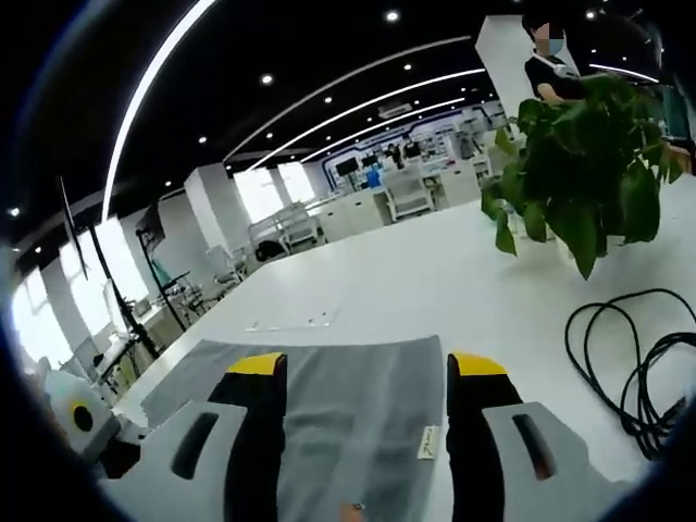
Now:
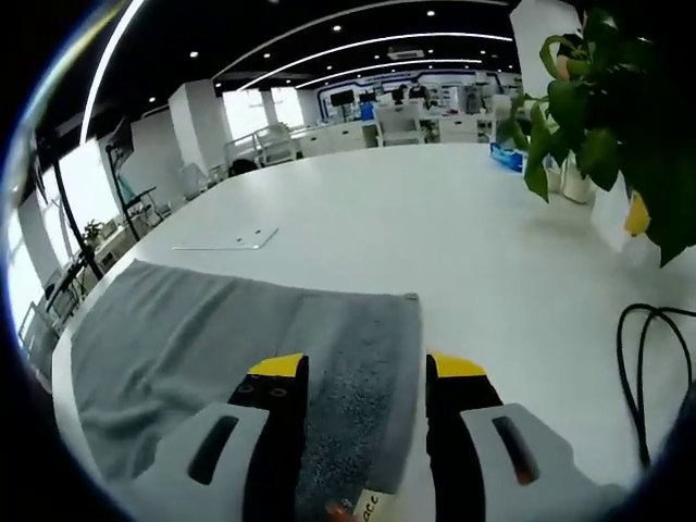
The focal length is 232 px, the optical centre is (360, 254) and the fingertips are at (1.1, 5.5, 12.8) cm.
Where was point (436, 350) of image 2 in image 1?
[457, 350]
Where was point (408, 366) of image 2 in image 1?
[436, 386]
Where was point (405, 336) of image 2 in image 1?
[433, 365]
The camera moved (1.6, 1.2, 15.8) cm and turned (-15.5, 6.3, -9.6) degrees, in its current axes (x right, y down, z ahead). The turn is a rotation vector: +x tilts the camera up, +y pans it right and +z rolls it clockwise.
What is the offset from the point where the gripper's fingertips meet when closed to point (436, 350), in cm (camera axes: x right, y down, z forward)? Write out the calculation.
Match in image 1: (457, 350)
Lens distortion: too large to triangulate
Estimated depth ≈ 13.7 cm
Right of the camera ≈ 5.0 cm
Down from the camera ≈ 6.4 cm
Offset = (right, down, depth) − fingertips = (5.0, 6.4, 13.7) − (1.1, 5.5, 12.8) = (3.9, 0.9, 0.9) cm
Between the fingers? maybe
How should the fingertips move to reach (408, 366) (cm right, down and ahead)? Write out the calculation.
Match in image 1: (436, 386)
Lens distortion: too large to triangulate
Estimated depth ≈ 13.2 cm
Right of the camera ≈ 3.0 cm
Down from the camera ≈ 7.1 cm
Offset = (right, down, depth) − fingertips = (3.0, 7.1, 13.2) − (1.1, 5.5, 12.8) = (1.9, 1.6, 0.4) cm
Between the fingers? maybe
